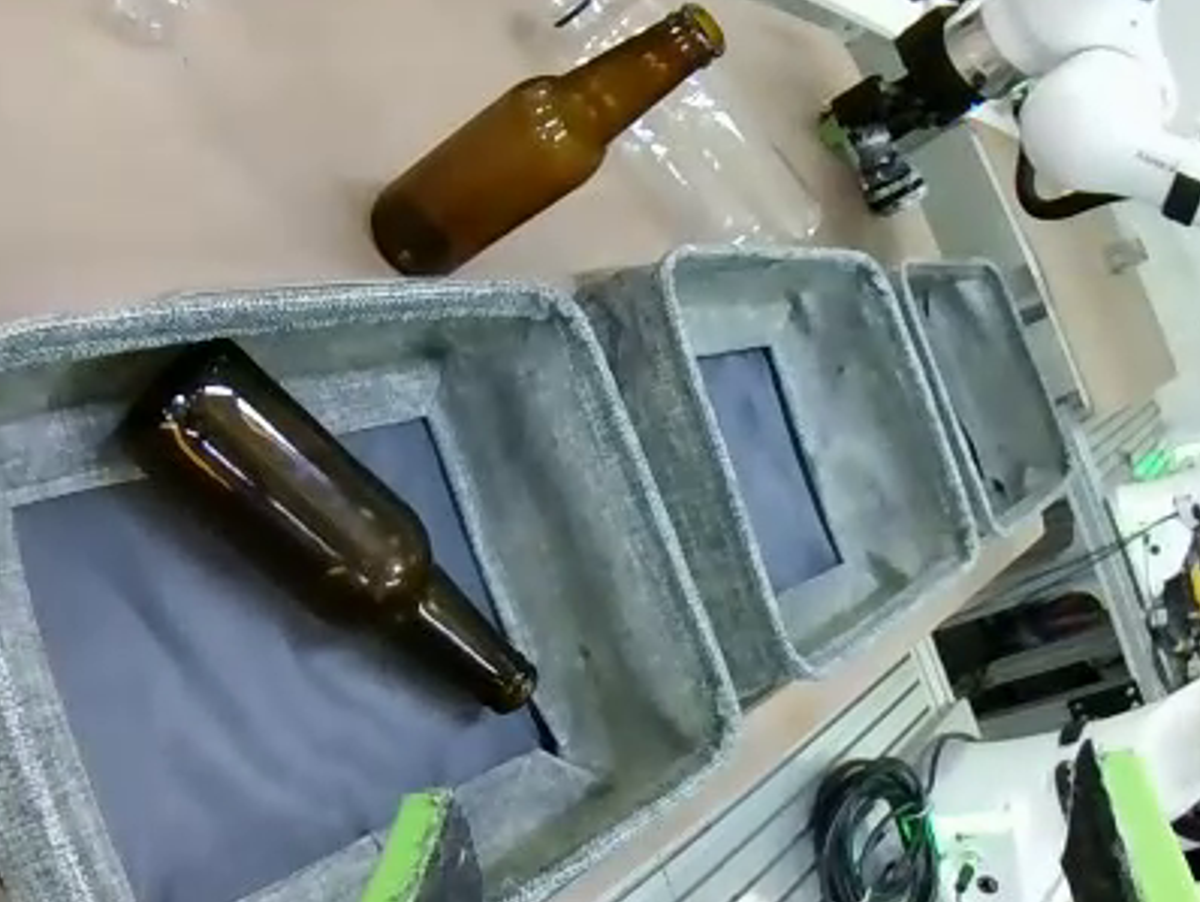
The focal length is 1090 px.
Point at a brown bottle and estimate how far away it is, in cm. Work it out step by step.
Pixel: (535, 143)
Edges: (517, 89), (580, 185)
Span in the image = sqrt((580 - 517)**2 + (185 - 89)**2) = 115 px
Physical span ~ 5.0 cm
Depth = focal length * physical span / span in the image = 1090 * 5.0 / 115 = 47.4 cm
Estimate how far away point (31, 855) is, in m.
0.273
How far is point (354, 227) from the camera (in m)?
0.508
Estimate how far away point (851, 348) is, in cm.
74.1
